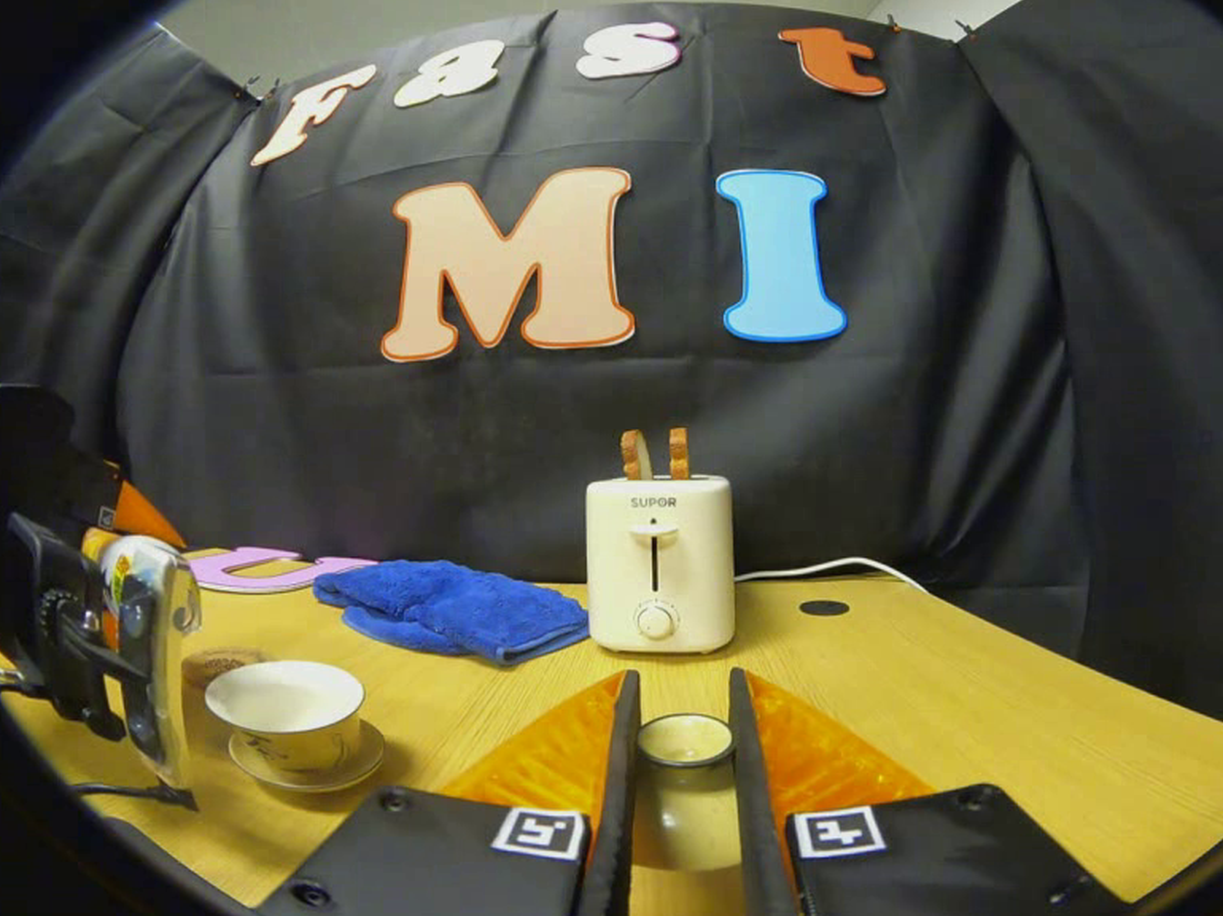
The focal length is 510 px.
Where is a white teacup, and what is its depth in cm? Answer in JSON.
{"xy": [288, 702], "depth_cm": 18.1}
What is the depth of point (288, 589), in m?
0.533
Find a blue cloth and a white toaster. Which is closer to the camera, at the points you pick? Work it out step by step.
Blue cloth: pixel (430, 606), depth ≈ 47.1 cm
White toaster: pixel (657, 519), depth ≈ 42.6 cm
Comparison: 42.6 < 47.1
Closer to the camera: white toaster
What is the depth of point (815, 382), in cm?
67.0
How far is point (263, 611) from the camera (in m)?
0.435
